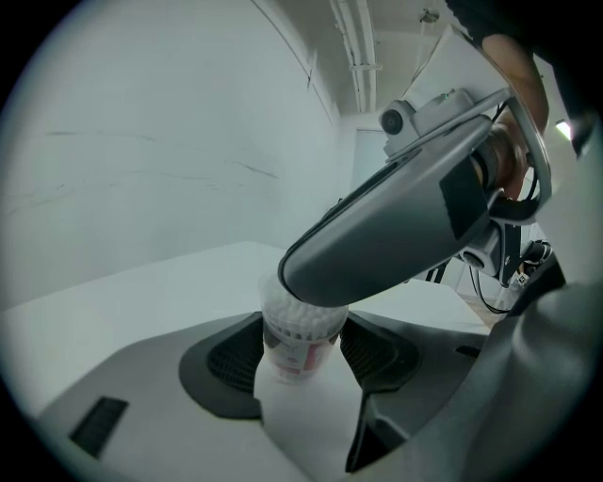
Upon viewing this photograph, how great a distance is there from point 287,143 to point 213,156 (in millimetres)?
588

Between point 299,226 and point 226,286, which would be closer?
point 226,286

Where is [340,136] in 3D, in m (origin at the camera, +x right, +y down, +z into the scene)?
(0.635, -1.719, 1.954)

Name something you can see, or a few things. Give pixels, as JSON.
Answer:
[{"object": "clear cotton swab container", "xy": [300, 331]}]

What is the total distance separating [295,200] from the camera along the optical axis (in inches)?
44.22

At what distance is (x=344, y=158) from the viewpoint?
2019 millimetres

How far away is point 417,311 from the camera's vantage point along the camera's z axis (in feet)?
0.567

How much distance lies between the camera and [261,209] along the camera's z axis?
783mm

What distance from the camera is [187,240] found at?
435 millimetres

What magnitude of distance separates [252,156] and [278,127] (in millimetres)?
315

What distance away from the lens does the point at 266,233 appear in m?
0.867

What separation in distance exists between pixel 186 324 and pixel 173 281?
10.5 centimetres

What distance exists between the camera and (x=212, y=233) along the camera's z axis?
527mm

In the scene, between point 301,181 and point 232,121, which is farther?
point 301,181

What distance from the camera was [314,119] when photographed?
111.0 cm

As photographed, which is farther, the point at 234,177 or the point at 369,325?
the point at 234,177

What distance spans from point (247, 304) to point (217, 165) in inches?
21.91

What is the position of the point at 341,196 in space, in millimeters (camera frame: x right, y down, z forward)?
(644, -751, 2180)
